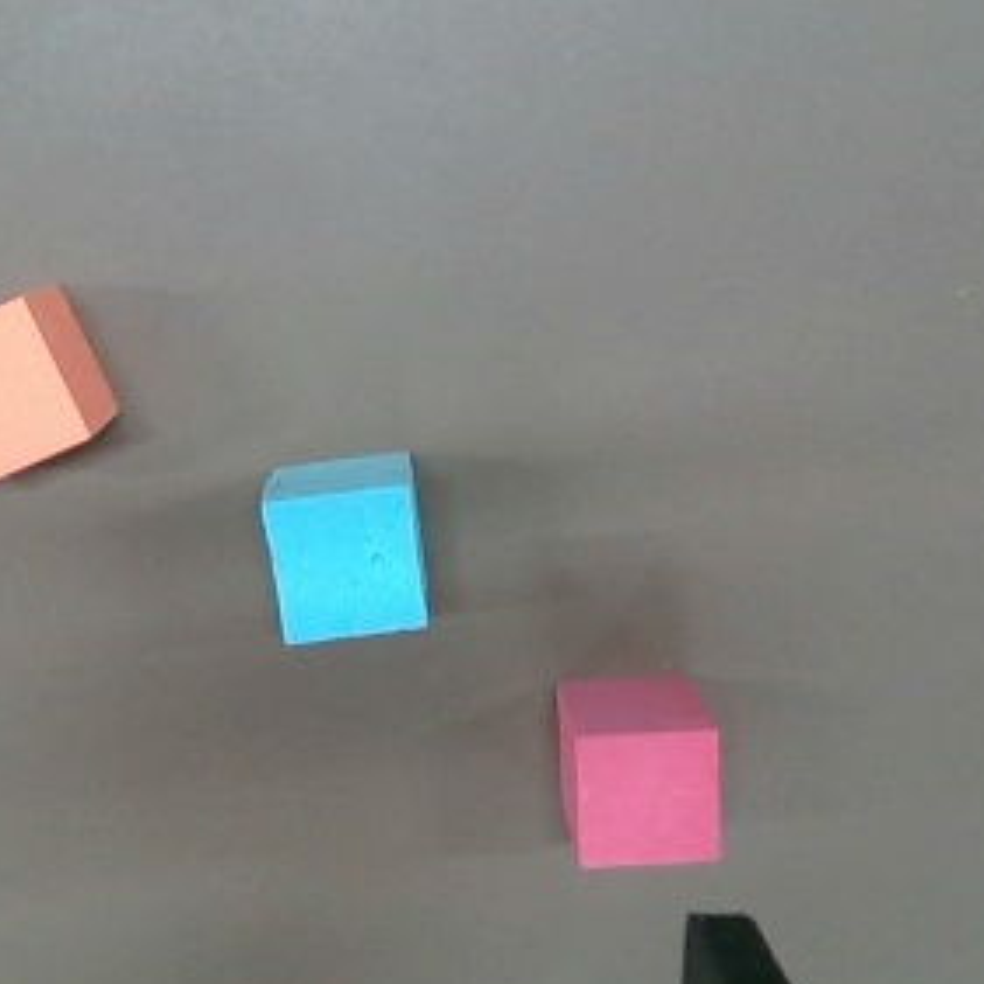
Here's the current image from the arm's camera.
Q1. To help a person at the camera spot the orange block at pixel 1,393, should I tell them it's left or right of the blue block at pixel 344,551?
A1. left

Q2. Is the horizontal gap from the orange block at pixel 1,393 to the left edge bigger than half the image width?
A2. no

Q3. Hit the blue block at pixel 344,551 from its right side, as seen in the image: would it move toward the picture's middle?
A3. no

